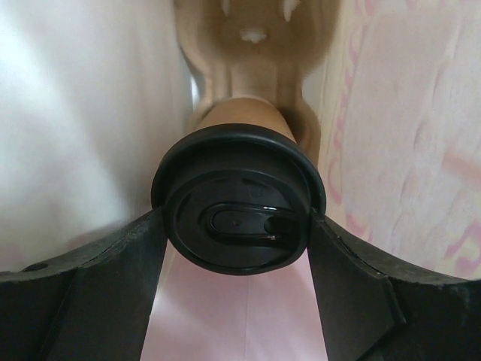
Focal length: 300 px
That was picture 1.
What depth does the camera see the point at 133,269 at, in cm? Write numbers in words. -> ten centimetres
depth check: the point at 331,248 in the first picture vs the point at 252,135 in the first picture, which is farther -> the point at 252,135 in the first picture
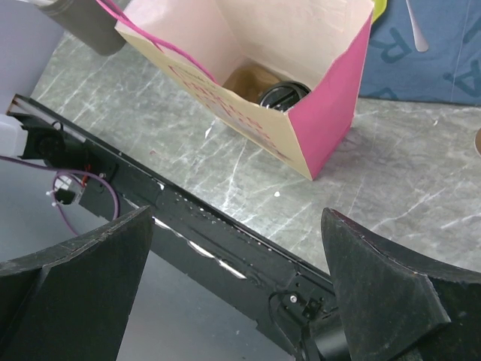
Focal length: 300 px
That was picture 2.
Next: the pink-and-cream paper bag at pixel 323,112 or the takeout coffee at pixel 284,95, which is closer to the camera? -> the pink-and-cream paper bag
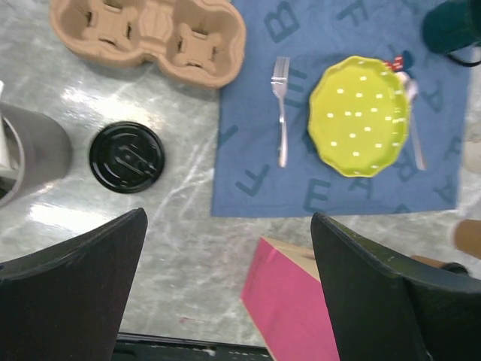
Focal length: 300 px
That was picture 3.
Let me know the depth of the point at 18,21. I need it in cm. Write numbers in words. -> thirty-five centimetres
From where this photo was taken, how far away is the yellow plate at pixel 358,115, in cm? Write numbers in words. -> forty-nine centimetres
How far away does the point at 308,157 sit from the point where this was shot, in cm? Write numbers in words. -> forty-eight centimetres
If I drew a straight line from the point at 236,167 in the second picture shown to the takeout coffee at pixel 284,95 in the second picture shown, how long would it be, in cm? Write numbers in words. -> eighteen centimetres
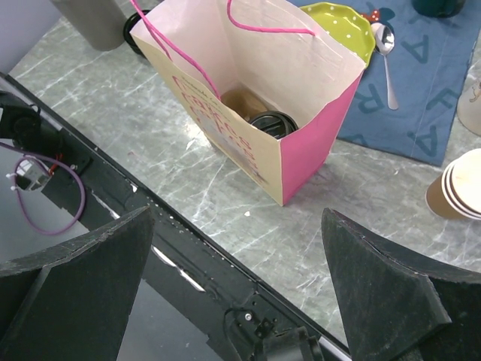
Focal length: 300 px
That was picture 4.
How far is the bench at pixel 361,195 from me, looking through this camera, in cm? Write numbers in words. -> fifty centimetres
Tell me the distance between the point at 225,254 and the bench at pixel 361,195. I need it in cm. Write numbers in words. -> twenty-five centimetres
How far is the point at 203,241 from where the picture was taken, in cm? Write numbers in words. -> fifty-two centimetres
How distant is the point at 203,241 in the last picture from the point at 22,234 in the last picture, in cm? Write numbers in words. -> thirty-seven centimetres
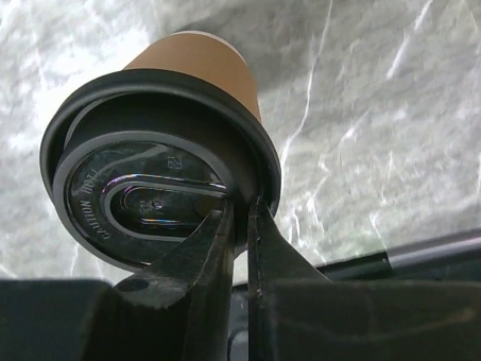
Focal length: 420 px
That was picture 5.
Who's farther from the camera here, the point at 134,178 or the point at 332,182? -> the point at 332,182
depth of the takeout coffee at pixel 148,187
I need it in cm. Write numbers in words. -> fifteen centimetres
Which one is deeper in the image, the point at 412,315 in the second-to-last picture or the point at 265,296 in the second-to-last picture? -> the point at 265,296 in the second-to-last picture
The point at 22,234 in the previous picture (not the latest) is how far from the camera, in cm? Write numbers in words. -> fifty-eight centimetres
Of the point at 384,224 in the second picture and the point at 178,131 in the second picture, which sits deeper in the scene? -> the point at 178,131 in the second picture
